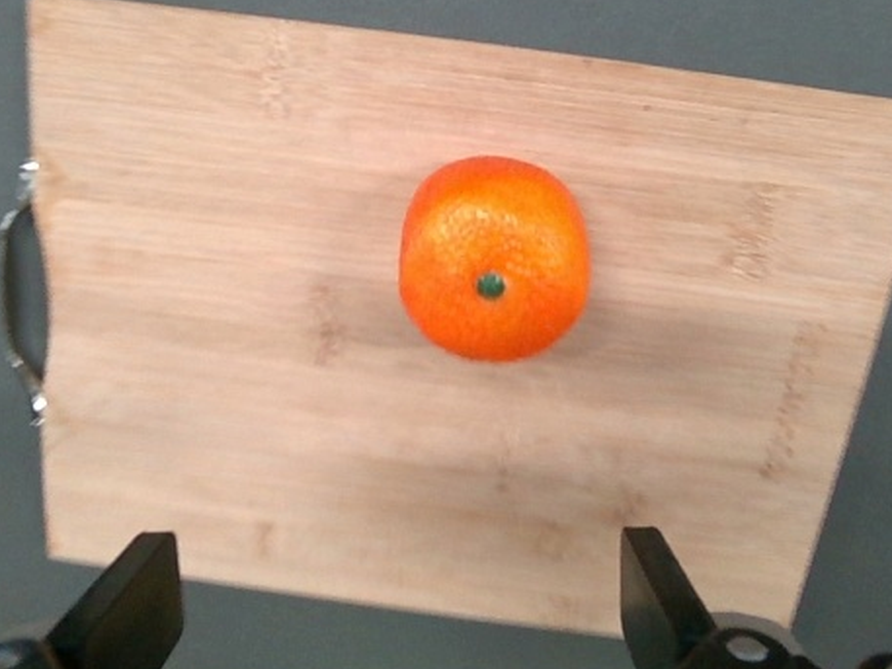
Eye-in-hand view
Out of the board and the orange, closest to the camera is the orange.
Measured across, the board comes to 32.7 centimeters.
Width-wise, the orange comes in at 6.0 centimeters.
